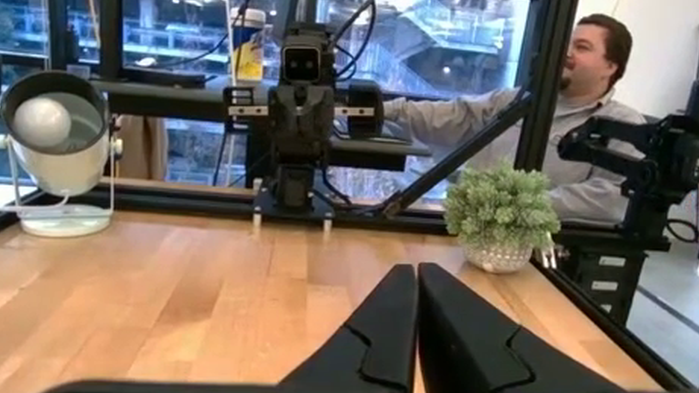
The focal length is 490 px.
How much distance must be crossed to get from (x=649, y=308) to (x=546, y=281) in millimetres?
2634

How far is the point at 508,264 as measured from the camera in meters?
0.645

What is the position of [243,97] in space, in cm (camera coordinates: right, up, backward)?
(-12.6, 11.7, -58.7)

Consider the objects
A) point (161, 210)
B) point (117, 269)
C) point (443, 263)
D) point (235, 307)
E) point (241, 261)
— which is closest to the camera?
point (235, 307)

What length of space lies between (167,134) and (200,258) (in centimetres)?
237.3

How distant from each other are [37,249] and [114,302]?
167 mm

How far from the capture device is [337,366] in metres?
0.062

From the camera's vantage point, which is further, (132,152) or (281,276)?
(132,152)

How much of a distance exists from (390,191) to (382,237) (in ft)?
1.745

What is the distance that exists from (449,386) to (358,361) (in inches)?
0.90

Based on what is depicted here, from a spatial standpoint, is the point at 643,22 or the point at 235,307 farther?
the point at 643,22

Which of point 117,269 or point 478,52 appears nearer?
point 117,269

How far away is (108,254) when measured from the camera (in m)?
0.584

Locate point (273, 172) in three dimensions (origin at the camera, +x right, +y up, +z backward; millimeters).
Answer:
(-123, 39, -804)

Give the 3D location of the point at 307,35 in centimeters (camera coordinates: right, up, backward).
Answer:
(-5.4, 20.5, -62.8)

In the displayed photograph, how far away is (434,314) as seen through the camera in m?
0.085

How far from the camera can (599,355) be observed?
48.8 cm

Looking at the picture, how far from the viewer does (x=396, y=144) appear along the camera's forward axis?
1181mm

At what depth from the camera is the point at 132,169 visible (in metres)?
2.685

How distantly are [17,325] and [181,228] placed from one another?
0.915 feet

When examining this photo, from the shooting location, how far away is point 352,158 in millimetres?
1142

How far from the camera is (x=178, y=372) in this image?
0.392 m

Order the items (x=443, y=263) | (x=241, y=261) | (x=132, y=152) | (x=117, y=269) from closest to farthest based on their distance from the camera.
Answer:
(x=117, y=269) → (x=241, y=261) → (x=443, y=263) → (x=132, y=152)
